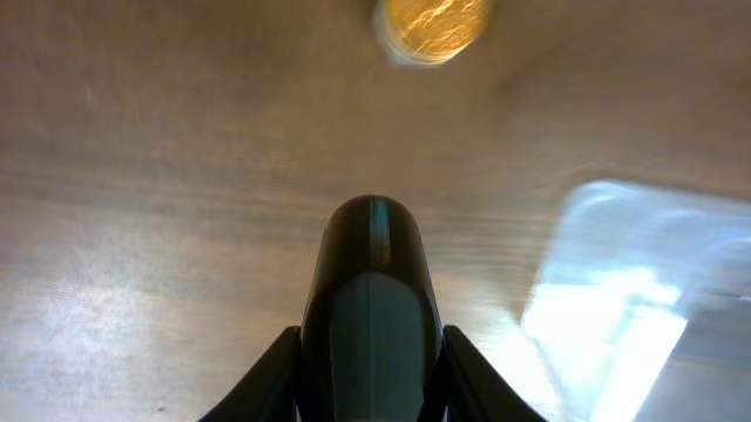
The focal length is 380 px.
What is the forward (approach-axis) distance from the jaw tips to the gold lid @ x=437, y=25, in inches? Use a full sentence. Moving straight along its axis, the tool tip reaches the level of the gold lid @ x=437, y=25 after 3.6 inches.
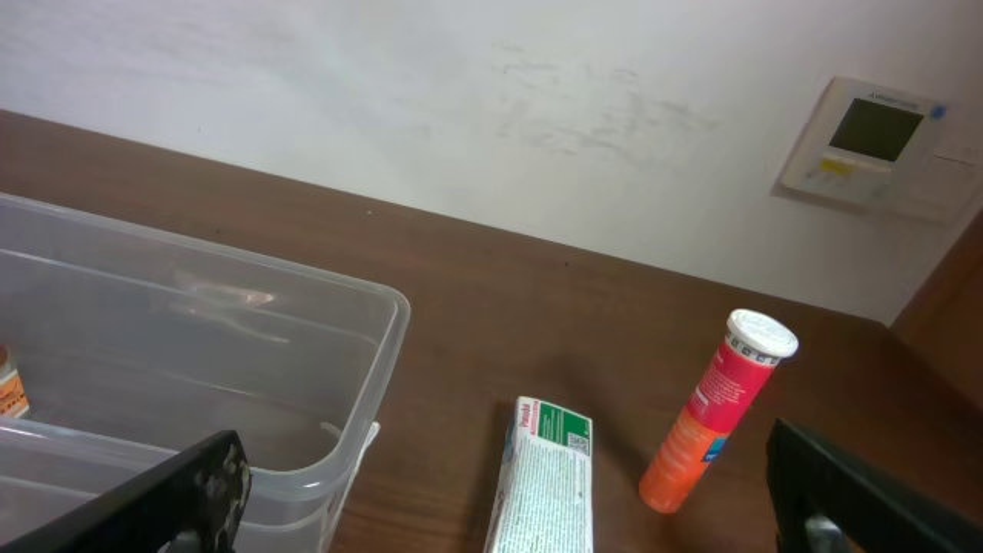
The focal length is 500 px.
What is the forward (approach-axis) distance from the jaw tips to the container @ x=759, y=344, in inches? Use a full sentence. Moving straight along its axis, the tool tip reaches the level of the container @ x=759, y=344 after 5.3 inches.
